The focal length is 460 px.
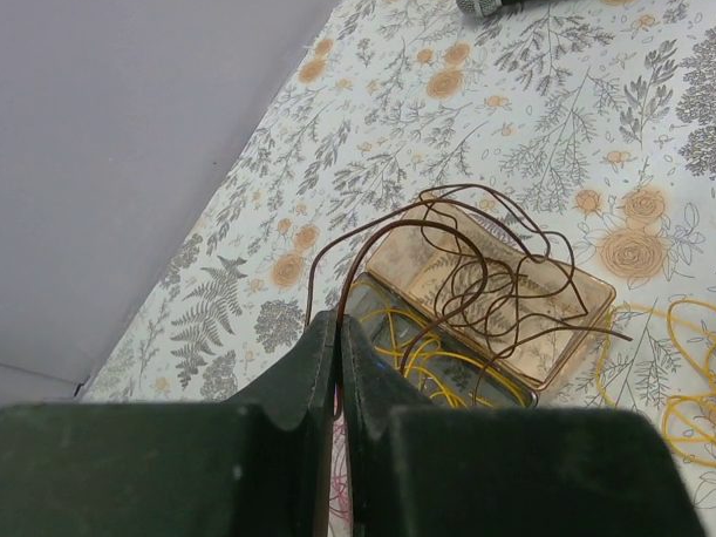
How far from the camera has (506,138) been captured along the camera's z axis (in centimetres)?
43.5

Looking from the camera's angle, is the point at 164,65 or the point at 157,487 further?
the point at 164,65

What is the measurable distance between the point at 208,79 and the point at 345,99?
0.170 metres

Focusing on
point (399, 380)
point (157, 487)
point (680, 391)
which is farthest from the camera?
point (680, 391)

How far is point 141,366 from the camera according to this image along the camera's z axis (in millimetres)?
532

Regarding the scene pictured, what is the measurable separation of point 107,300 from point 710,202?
1.998ft

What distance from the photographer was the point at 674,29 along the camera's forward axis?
405 millimetres

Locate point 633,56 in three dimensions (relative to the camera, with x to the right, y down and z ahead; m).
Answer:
(0.244, -0.188, 0.411)

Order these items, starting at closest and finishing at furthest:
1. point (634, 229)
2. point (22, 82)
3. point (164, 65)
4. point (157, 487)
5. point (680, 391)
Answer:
point (157, 487) < point (680, 391) < point (634, 229) < point (22, 82) < point (164, 65)

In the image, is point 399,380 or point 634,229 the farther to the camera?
point 634,229

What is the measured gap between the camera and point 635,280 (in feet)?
1.114

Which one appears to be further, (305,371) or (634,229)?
(634,229)

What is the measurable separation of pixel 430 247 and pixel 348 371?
33.8cm

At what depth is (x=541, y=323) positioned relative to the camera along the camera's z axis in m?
0.356

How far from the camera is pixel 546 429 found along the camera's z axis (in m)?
0.033

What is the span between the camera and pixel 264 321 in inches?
18.77

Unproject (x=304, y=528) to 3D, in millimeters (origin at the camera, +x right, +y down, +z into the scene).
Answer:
(-8, 36, 63)

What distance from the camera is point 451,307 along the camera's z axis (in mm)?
392

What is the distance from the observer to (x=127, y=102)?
1.614 ft

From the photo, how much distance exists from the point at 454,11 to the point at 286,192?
0.288 metres

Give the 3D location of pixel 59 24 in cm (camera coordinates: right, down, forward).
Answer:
(-28.3, -23.2, 42.2)

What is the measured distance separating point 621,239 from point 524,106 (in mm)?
164

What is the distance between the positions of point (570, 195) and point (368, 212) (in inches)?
7.37
